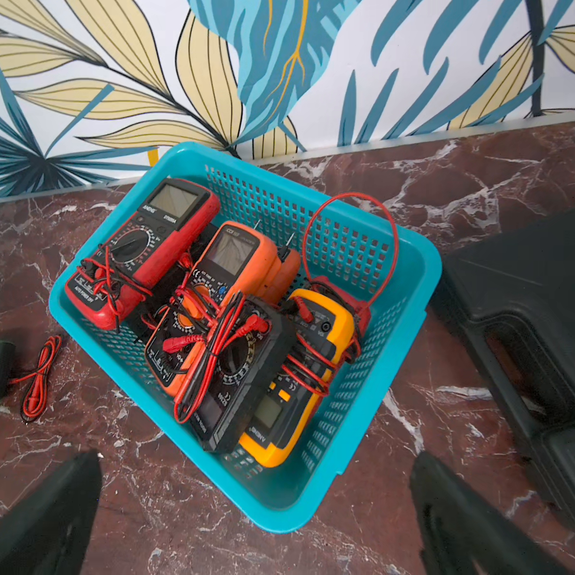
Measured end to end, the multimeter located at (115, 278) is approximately 18.4 centimeters.
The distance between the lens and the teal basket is 25.9 centimeters.
